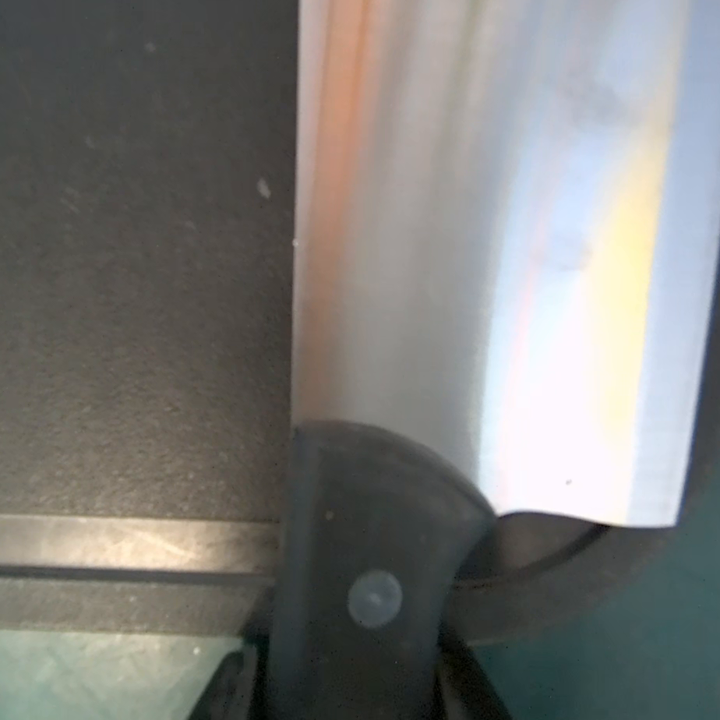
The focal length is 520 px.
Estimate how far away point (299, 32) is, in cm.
8.3
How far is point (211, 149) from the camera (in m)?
0.09
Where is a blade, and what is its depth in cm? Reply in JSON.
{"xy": [520, 81], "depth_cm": 7.7}
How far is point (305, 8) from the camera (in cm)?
8.0
